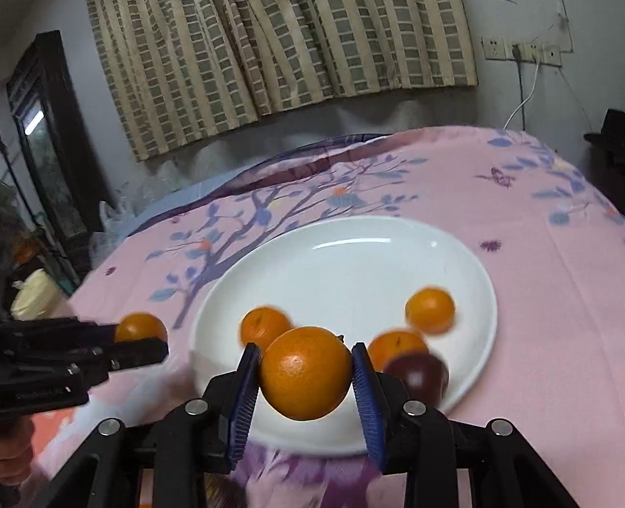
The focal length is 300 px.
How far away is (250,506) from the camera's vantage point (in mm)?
140

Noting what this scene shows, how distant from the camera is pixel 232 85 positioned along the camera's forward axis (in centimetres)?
85.8

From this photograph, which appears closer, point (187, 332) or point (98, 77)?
point (187, 332)

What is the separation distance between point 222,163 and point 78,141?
0.90 m

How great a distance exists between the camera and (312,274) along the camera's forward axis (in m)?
0.31

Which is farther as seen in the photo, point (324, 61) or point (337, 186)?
point (324, 61)

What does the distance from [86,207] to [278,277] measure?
1.54 m

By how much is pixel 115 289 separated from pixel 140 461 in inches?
18.30

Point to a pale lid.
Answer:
[35, 292]

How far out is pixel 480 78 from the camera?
80.4 cm

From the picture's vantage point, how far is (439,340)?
20.9 centimetres

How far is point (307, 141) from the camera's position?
110.8cm

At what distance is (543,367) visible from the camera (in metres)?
0.16

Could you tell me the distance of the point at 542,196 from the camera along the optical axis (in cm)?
31.7

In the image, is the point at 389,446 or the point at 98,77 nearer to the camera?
the point at 389,446

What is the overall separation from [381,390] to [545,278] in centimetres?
23.9

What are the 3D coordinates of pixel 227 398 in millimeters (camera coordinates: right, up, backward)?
(-26, -43, -81)

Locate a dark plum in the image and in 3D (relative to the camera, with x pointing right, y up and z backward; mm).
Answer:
(419, 373), at (54, -58, -134)

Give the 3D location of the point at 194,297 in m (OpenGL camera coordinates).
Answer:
(-0.145, -0.052, -0.345)
